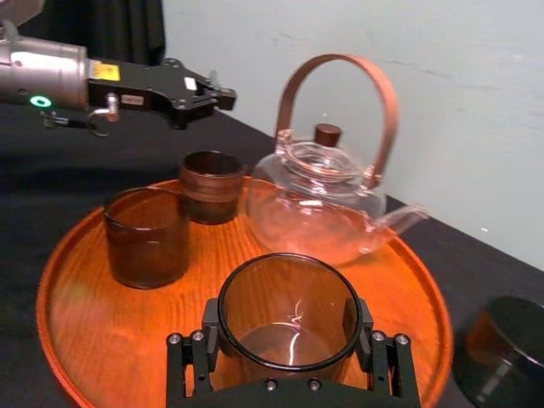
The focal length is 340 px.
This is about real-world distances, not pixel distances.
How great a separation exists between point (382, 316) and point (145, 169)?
36.5 cm

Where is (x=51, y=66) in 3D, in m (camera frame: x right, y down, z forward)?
(-0.192, -0.123, 0.286)

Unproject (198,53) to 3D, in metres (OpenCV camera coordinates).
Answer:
(-0.186, -0.383, 0.821)

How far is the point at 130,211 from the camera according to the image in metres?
0.295

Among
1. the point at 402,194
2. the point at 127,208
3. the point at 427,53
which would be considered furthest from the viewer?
the point at 402,194

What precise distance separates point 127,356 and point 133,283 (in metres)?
0.064

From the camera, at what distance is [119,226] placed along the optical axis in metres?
0.246

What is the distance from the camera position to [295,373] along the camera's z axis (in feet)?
0.477

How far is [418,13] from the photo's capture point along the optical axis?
1.421 feet

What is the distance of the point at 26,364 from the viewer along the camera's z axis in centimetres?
20.7

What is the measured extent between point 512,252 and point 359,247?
24.2 centimetres

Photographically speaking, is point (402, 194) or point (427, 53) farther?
point (402, 194)

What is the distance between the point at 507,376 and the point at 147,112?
28.29 inches

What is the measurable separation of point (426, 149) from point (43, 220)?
1.560 ft

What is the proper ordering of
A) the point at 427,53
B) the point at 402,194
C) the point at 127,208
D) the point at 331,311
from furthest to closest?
the point at 402,194
the point at 427,53
the point at 127,208
the point at 331,311

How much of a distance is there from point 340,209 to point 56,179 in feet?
1.147

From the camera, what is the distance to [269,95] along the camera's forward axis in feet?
2.200

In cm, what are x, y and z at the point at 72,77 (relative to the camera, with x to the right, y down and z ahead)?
(-17.9, -11.7, 29.5)

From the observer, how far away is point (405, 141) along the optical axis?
487 mm

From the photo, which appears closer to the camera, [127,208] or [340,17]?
[127,208]

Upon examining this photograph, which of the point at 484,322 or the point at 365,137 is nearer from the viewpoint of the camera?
the point at 484,322

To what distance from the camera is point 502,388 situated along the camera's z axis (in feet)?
0.701

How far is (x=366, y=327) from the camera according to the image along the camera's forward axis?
0.529 ft
